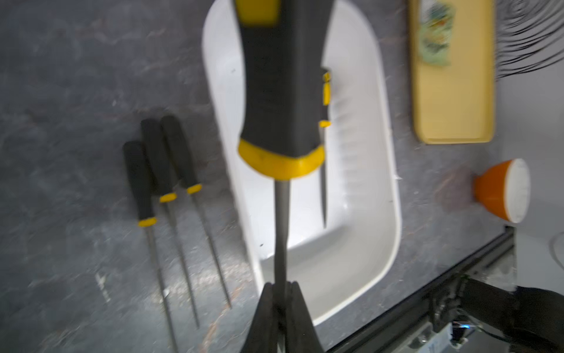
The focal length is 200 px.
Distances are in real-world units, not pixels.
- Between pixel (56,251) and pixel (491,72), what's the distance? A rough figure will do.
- Looks like 711 mm.
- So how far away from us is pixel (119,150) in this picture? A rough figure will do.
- About 155 mm from the camera.
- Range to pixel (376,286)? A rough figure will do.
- About 292 mm.
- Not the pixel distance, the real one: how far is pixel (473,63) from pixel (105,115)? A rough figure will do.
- roughly 603 mm
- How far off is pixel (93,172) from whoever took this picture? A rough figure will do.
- Looks like 149 mm.
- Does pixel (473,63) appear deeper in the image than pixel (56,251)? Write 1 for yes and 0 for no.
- 1
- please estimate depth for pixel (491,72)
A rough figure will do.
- I'd say 414 mm.
